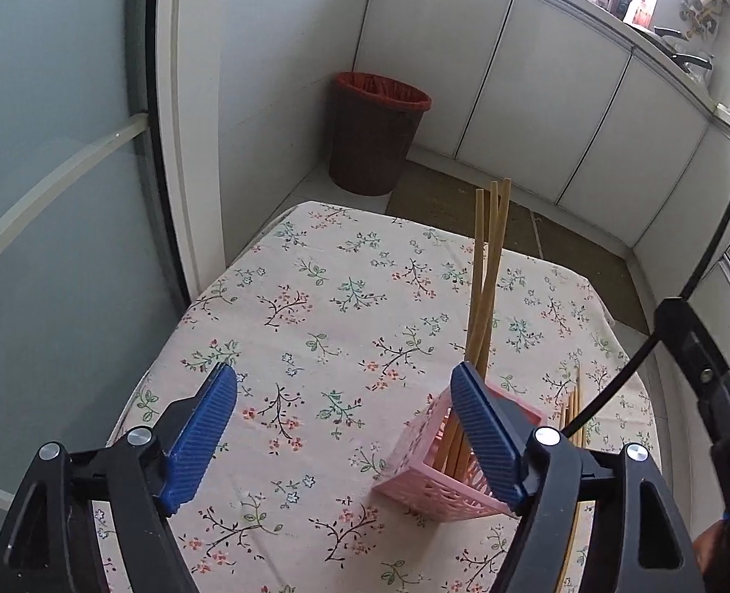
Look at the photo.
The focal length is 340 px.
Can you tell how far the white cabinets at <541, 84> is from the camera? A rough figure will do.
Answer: 77 centimeters
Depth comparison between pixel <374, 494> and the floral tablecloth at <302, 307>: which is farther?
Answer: the floral tablecloth at <302, 307>
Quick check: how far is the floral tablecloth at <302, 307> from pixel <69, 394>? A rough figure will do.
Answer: 24 centimeters
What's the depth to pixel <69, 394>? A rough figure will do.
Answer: 18 centimeters
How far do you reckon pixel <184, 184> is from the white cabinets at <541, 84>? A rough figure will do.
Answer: 101 centimeters
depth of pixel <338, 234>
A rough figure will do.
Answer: 41 centimeters
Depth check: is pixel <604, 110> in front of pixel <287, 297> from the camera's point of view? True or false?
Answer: false
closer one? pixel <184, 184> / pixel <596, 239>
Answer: pixel <184, 184>
